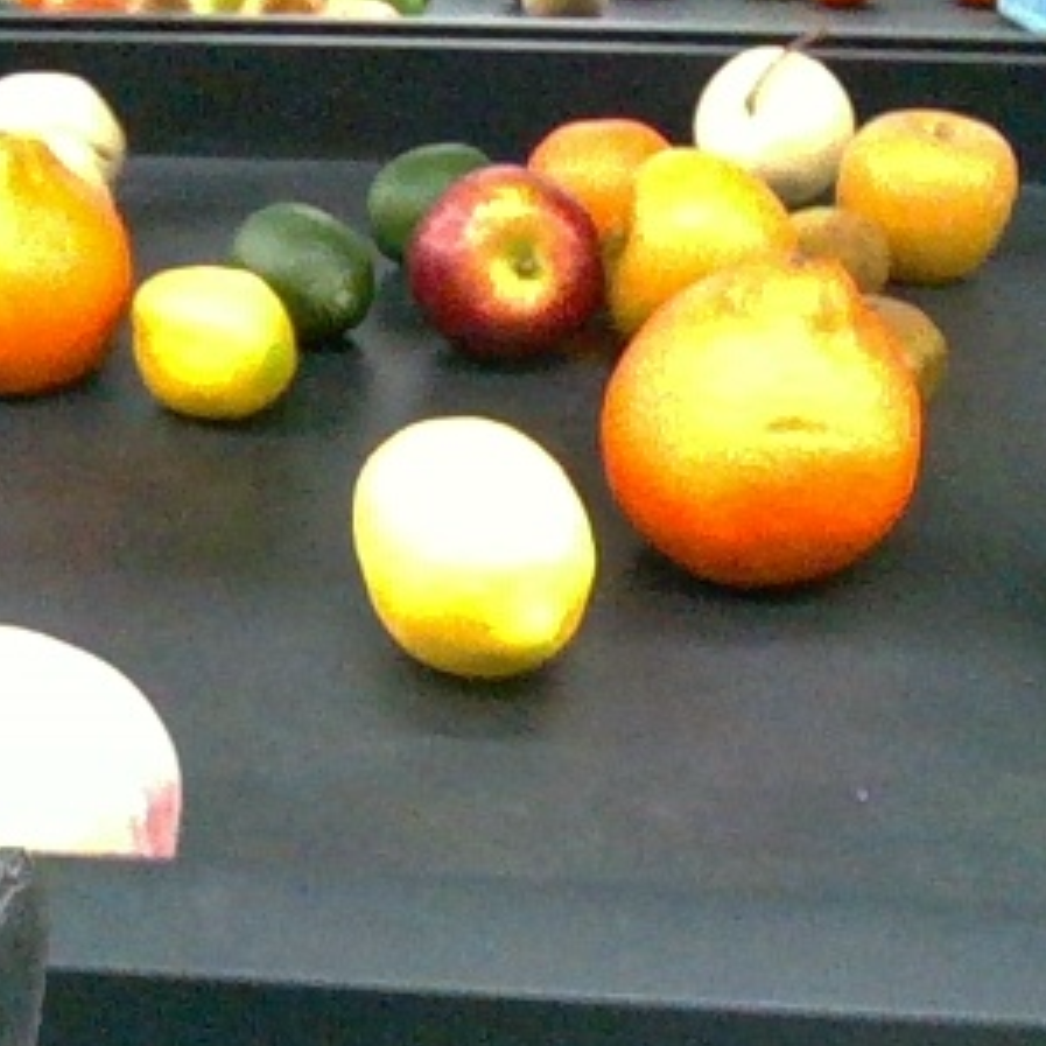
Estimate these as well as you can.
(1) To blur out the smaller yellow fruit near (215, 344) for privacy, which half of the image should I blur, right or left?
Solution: left
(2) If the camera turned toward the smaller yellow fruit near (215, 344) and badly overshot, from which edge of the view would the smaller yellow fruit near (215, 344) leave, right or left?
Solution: right
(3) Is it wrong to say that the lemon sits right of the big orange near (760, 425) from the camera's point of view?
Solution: yes
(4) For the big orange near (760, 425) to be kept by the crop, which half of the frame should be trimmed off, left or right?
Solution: left
